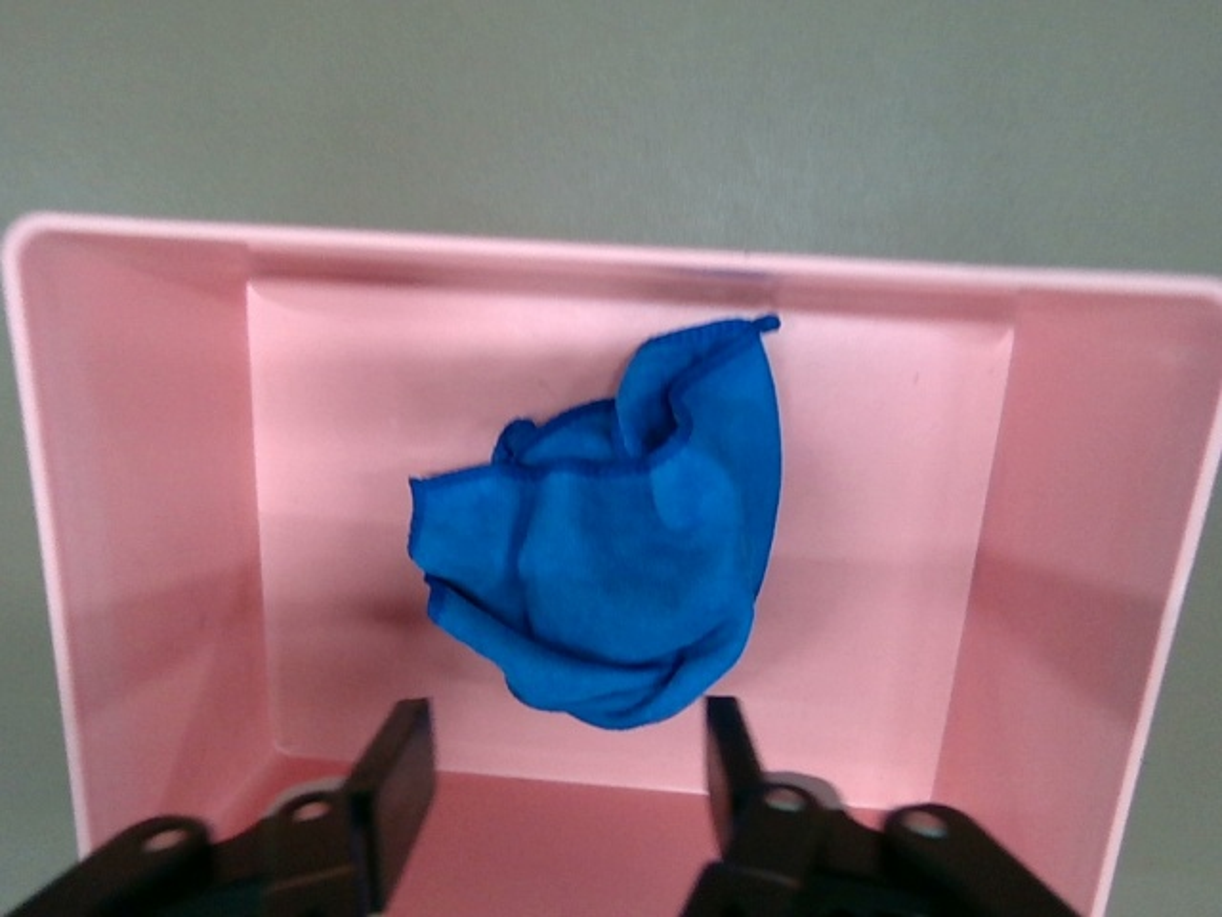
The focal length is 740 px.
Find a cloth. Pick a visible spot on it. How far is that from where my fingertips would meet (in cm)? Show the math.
Where the fingertips would meet: at (567, 730), depth ≈ 16.4 cm
Cloth: at (596, 558), depth ≈ 26.0 cm
Forward = object depth - fingertip depth = 26.0 - 16.4 = 9.6 cm
Right of the fingertips ≈ 0.4 cm
Down from the fingertips ≈ -2.6 cm
Total distance = √(forward² + right² + down²) = √(9.6² + 0.4² + (-2.6)²) = 10.0 cm
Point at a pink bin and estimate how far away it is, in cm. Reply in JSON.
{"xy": [239, 390], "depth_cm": 29.3}
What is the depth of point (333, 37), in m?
0.272
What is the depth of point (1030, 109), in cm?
26.4
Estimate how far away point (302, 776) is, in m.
0.329
